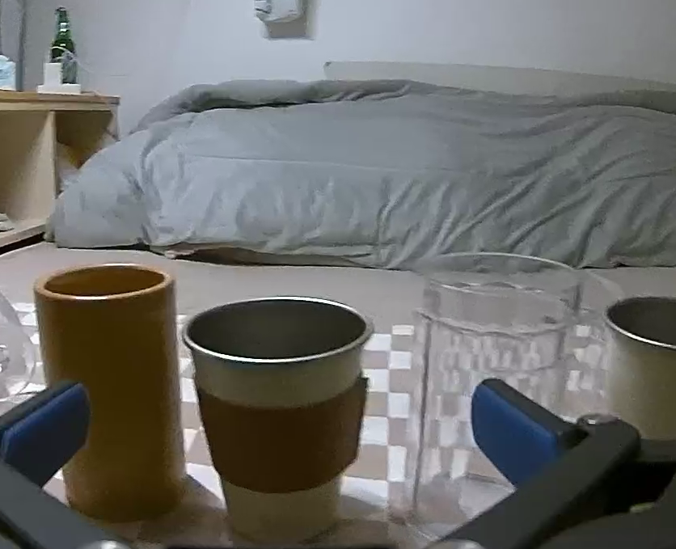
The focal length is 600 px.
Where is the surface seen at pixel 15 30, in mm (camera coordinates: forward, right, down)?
(1461, -926, -702)

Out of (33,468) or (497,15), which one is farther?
(497,15)

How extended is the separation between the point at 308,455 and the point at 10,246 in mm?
1094

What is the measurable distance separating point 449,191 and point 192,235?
0.509 meters

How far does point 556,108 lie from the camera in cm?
134.9

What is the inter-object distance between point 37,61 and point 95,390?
161.7 centimetres

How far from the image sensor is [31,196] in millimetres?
1253

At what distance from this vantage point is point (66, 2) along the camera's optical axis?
1.482 m

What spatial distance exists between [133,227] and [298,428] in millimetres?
1009

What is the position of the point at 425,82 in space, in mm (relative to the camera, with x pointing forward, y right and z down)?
(1467, 228, -482)

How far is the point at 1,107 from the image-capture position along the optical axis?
1.017m

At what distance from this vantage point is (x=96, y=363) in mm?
262

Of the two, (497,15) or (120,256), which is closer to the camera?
(120,256)

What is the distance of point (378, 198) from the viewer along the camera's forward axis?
1155mm

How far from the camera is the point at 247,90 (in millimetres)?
1414

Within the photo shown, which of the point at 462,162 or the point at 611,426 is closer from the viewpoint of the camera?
the point at 611,426

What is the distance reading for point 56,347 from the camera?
0.864ft
